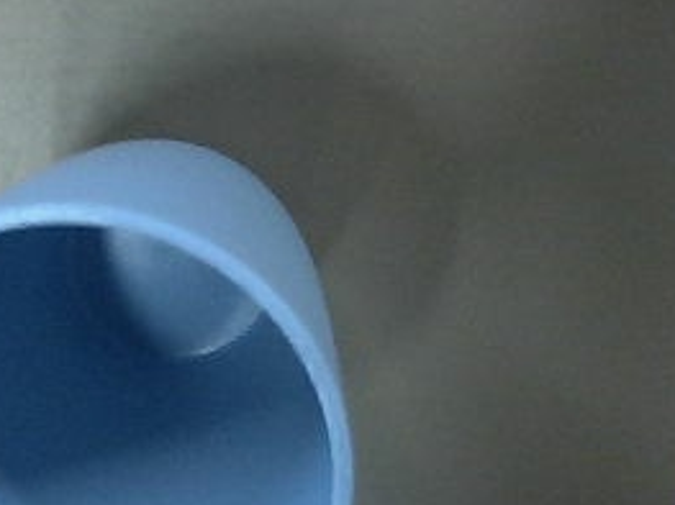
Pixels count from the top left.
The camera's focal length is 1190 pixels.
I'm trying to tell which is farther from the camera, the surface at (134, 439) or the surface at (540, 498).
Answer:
The surface at (540, 498).
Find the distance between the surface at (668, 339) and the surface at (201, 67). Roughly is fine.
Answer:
121 mm.
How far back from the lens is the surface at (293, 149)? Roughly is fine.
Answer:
264 mm.
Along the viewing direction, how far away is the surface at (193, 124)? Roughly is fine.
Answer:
262 mm.
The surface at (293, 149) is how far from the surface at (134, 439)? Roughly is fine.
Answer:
72 mm.
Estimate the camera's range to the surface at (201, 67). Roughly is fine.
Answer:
259 mm.
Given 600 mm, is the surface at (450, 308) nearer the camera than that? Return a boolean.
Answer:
True
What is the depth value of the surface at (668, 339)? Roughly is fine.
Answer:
277 mm.
